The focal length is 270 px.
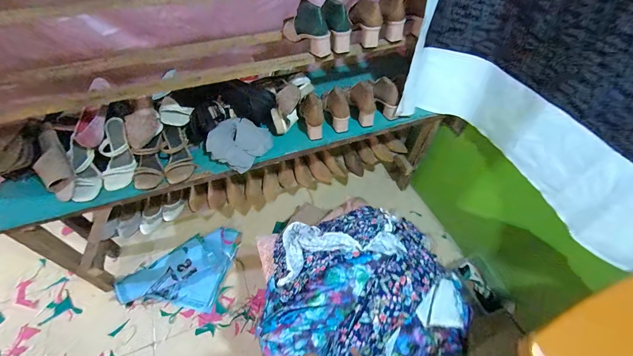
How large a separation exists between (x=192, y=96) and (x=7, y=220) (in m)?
0.603

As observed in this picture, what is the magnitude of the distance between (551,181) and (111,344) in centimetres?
167.6

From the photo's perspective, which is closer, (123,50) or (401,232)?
(401,232)

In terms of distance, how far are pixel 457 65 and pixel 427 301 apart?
743 mm

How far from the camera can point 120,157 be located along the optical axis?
842 mm

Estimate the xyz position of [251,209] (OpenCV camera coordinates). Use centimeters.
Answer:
(-34.6, 16.8, 145.7)

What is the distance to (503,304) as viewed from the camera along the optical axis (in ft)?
3.688

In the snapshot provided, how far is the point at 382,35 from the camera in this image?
86.6cm

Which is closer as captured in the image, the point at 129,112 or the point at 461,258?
the point at 129,112

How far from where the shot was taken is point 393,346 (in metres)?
0.598

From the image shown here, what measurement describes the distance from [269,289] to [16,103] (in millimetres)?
940

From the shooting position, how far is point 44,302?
1175 millimetres

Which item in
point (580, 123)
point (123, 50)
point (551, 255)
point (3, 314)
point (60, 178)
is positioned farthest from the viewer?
point (3, 314)

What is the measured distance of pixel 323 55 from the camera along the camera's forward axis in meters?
0.817

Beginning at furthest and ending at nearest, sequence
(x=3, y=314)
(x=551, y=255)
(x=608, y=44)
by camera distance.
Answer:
1. (x=3, y=314)
2. (x=551, y=255)
3. (x=608, y=44)

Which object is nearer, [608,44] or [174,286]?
[608,44]

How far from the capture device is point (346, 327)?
0.603 metres

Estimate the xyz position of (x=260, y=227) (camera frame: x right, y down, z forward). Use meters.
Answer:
(-0.307, 0.272, 1.481)

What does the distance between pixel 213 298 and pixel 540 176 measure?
4.285 feet

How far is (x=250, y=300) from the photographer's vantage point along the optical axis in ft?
3.896

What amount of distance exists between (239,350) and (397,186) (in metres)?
1.097

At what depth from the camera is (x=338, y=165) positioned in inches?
52.94

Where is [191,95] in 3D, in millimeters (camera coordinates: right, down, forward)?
(-412, -271, 893)
